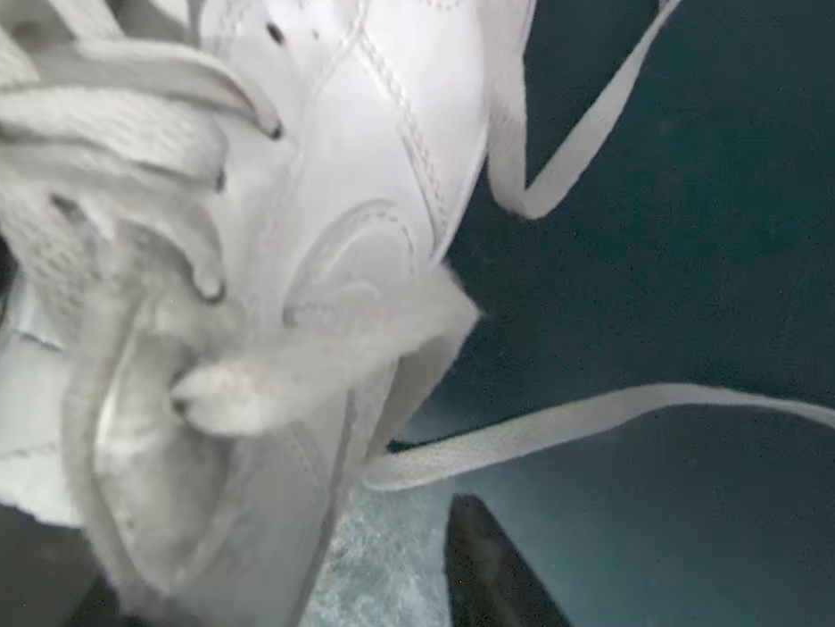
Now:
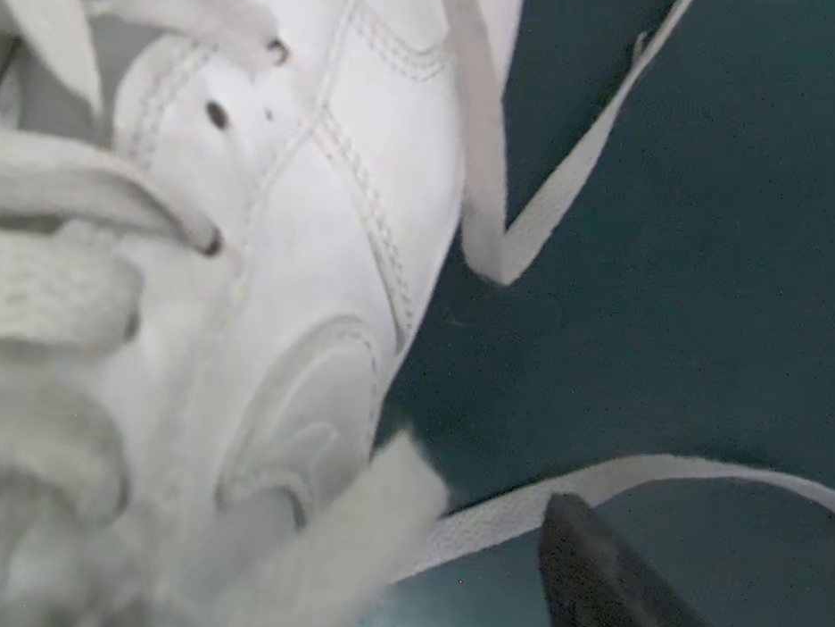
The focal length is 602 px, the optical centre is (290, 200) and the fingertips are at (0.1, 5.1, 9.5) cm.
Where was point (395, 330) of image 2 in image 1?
[430, 224]
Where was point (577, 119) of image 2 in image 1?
[604, 68]
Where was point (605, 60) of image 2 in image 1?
[632, 12]
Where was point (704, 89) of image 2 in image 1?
[734, 34]
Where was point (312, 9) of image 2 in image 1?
out of view
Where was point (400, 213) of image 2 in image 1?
[429, 120]
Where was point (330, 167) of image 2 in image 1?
[367, 79]
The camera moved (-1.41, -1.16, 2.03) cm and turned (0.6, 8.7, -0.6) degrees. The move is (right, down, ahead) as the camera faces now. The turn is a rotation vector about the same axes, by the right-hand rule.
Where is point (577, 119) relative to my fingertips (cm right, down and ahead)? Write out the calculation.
Same point in image 1: (604, 68)
Lens distortion: small
Corrected for the turn = (604, 68) rotated by (-0.6, -8.7, 0.6) degrees = (496, 85)
Shift in x = 496 − 577 = -81 px
Pixels from centre = 496 − 290 = 206 px
Depth = (focal length × move right − pixels from centre × move ahead) / shift = (602 × (-1.41) − 206 × 2.03) / (-81) = (-848.82 − 418.18) / (-81) = -1267 / (-81) = 15.6 cm
Right of the camera = (x − centre x) × depth / focal length = (577 − 290) × 15.6 / 602 = 7.4 cm
Down from the camera = (y − centre y) × depth / focal length = (119 − 200) × 15.6 / 602 = -2.1 cm
Offset = (right, down, depth) − fingertips = (7.4, -2.1, 15.6) − (0.1, 5.1, 9.5) = (7.3, -7.2, 6.1) cm
Between the fingers? no
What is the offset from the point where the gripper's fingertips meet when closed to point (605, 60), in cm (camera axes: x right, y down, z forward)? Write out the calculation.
Same point in image 1: (632, 12)
Lens distortion: small
Corrected for the turn = (632, 12) rotated by (-0.6, -8.7, 0.6) degrees = (521, 35)
Shift in x = 521 − 605 = -84 px
Pixels from centre = 521 − 290 = 231 px
Depth = (focal length × move right − pixels from centre × move ahead) / shift = (602 × (-1.41) − 231 × 2.03) / (-84) = (-848.82 − 468.93) / (-84) = -1317.75 / (-84) = 15.7 cm
Right of the camera ≈ 8.2 cm
Down from the camera ≈ -3.4 cm
Offset = (right, down, depth) − fingertips = (8.2, -3.4, 15.7) − (0.1, 5.1, 9.5) = (8.1, -8.5, 6.2) cm
Between the fingers? no
